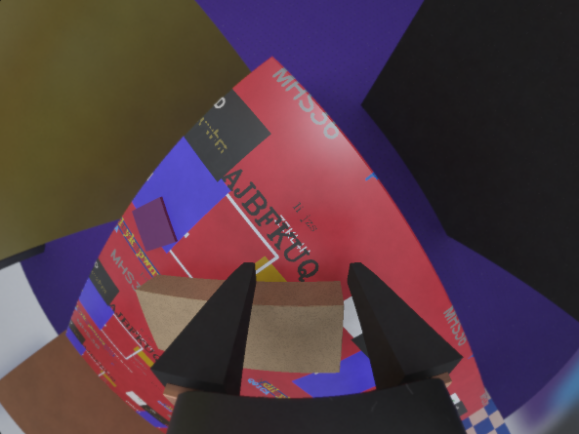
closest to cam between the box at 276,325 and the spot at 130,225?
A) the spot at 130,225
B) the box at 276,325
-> B) the box at 276,325
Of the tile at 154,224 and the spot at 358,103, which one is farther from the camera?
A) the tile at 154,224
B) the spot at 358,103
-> B) the spot at 358,103
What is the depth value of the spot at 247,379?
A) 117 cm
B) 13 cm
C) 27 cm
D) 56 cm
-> C) 27 cm
